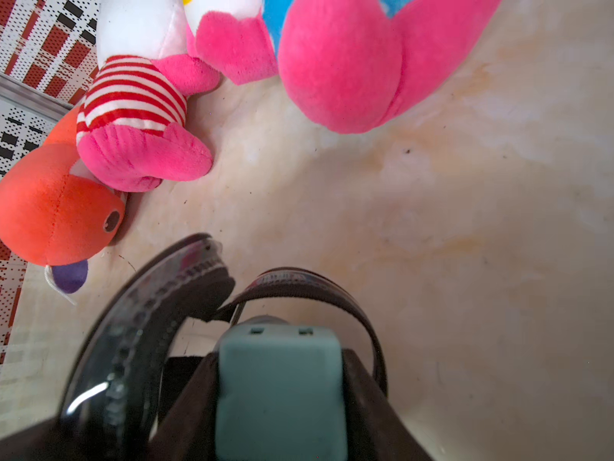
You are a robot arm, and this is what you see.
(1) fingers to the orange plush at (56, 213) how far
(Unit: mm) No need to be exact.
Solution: About 230 mm straight-line.
